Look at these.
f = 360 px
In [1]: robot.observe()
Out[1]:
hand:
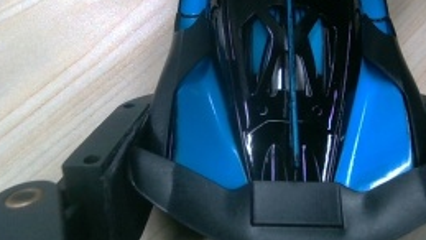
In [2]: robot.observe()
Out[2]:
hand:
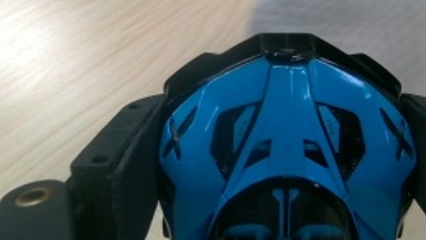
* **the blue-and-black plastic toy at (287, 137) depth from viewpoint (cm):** 7.7
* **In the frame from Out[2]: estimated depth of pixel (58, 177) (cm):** 25.4
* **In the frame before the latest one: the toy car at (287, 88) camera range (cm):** 7.3
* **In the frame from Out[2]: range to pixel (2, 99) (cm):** 29.6
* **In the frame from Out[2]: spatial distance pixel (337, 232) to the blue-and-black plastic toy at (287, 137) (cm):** 2.3
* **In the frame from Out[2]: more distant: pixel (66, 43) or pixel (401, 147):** pixel (66, 43)
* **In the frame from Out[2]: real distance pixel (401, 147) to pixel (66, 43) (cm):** 32.4
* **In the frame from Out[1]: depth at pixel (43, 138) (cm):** 11.4
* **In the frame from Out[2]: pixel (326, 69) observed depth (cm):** 7.6
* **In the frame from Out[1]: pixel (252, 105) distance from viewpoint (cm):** 7.4
